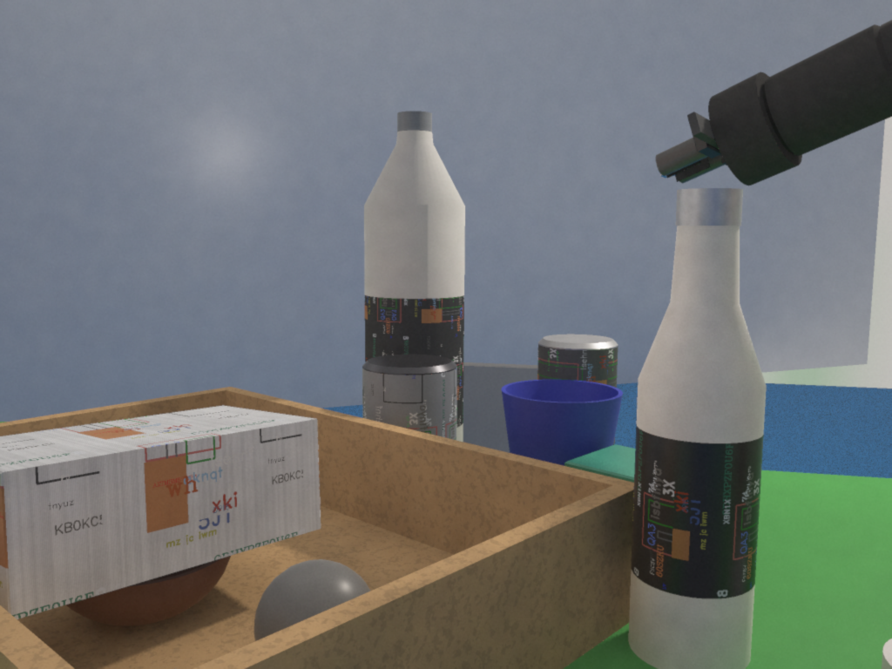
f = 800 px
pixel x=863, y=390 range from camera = 453 cm
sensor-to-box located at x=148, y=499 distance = 38 cm
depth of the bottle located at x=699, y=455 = 37 cm
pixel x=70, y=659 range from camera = 39 cm
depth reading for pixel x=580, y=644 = 40 cm
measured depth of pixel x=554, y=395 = 64 cm
